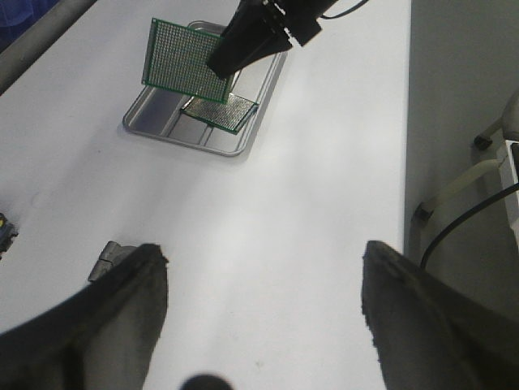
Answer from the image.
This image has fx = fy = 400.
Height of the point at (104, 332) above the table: 10.3 inches
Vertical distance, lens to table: 13.4 inches
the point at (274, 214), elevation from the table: 0.0 inches
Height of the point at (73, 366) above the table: 10.5 inches
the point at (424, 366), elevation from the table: 10.1 inches
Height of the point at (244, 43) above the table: 5.6 inches
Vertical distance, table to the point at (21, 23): 1.6 inches
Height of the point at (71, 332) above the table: 10.6 inches
